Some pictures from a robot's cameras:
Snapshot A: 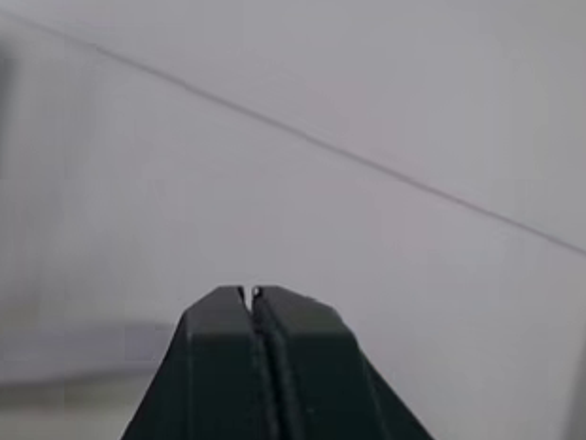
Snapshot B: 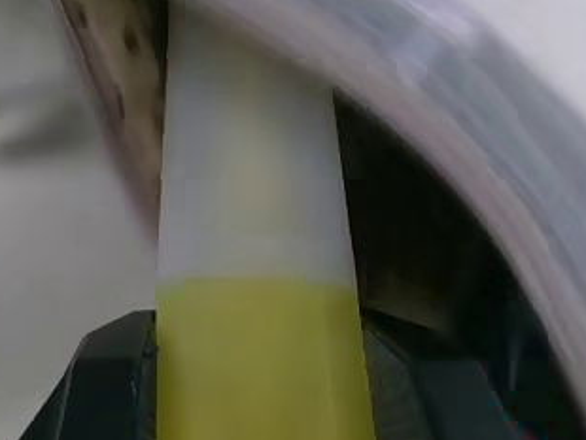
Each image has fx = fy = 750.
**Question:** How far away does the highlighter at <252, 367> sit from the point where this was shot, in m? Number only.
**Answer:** 0.083

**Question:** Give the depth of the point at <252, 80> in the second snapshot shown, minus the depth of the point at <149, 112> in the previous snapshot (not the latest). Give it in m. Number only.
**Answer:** -0.134

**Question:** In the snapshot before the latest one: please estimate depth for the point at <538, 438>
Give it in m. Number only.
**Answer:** 0.176

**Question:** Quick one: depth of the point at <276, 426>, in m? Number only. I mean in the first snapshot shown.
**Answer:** 0.067

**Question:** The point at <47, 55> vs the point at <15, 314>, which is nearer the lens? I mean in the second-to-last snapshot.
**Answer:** point at <15, 314>

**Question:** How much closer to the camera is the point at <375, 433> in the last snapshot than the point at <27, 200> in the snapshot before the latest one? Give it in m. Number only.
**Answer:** 0.110

